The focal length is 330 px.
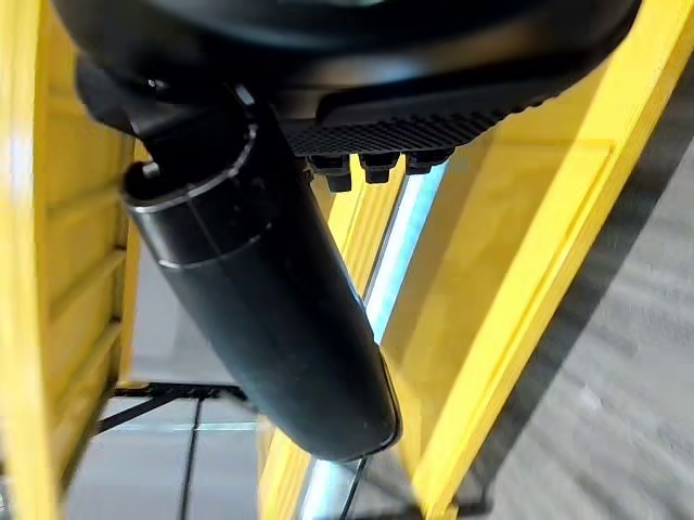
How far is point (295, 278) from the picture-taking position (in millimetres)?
60

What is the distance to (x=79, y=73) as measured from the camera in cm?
5.1

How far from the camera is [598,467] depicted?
62.3 centimetres

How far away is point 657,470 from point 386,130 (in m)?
0.803

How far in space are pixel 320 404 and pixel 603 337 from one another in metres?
0.798

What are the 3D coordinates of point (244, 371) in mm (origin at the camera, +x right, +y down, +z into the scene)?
(-20, 21, 66)

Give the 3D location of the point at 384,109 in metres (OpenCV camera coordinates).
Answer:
(0.007, -0.029, 0.059)

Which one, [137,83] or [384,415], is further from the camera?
[384,415]

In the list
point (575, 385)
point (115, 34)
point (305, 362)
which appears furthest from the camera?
point (575, 385)

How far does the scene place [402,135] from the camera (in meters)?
0.071

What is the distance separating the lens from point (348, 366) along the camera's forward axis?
70mm

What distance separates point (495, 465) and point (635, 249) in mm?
596

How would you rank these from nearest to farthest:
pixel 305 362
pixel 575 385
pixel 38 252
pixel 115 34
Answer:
pixel 115 34 → pixel 305 362 → pixel 38 252 → pixel 575 385

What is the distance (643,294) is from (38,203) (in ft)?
3.081

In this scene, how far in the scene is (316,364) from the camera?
0.066 m

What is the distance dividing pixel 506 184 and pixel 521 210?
77mm

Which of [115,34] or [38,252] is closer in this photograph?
[115,34]

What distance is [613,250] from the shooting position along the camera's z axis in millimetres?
670

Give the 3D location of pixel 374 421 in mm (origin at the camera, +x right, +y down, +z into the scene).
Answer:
(7, 37, 78)

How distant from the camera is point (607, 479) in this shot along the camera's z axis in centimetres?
60.4

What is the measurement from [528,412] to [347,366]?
0.876 m

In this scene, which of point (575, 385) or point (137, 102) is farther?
point (575, 385)

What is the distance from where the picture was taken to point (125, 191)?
55mm
